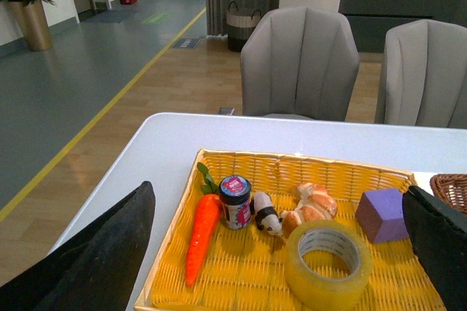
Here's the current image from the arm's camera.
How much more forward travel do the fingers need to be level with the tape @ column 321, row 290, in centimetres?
The tape @ column 321, row 290: 14.6 cm.

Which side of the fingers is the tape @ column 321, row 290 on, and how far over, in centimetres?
For the tape @ column 321, row 290: 8.1 cm to the right.

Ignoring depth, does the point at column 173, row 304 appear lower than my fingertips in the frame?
Yes.

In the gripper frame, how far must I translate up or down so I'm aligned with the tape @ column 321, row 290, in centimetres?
The up/down offset of the tape @ column 321, row 290 from the tool axis, in the gripper frame, is 28.3 cm down.

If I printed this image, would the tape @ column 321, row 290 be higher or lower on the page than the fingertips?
In the image, the tape @ column 321, row 290 appears lower than the fingertips.

